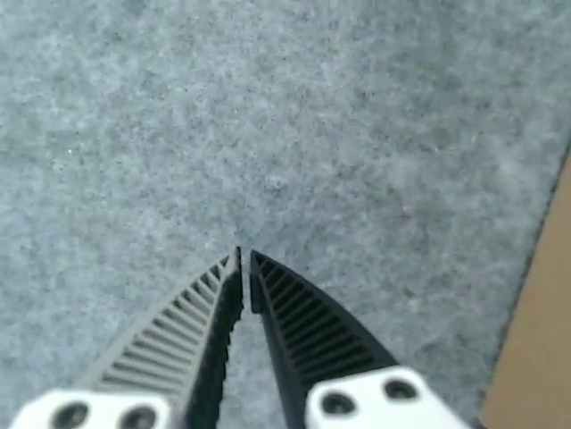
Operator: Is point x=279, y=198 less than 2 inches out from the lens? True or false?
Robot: False.
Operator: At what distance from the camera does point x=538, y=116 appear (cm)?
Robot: 13.9
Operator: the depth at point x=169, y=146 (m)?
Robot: 0.127
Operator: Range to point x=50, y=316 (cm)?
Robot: 12.8
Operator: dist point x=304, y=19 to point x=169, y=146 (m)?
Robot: 0.059
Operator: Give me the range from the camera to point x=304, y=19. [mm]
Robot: 129
